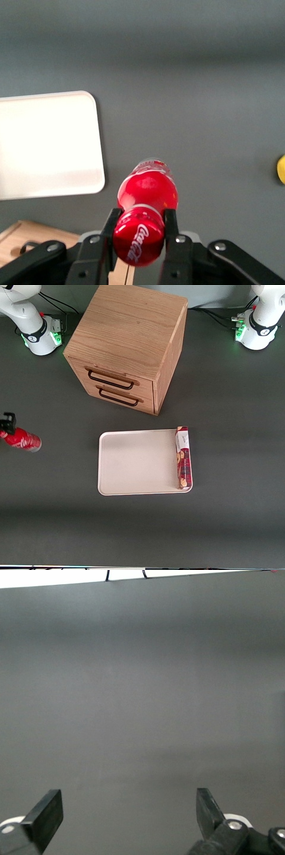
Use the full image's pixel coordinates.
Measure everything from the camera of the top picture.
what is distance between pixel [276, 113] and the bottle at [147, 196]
54.4cm.
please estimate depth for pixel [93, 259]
9.9cm.
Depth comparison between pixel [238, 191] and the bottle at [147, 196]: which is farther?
Pixel [238, 191].
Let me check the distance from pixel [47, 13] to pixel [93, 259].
62.0cm.
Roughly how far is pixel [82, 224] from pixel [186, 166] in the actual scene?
33.0cm.
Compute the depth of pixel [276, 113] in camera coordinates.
56.8cm.
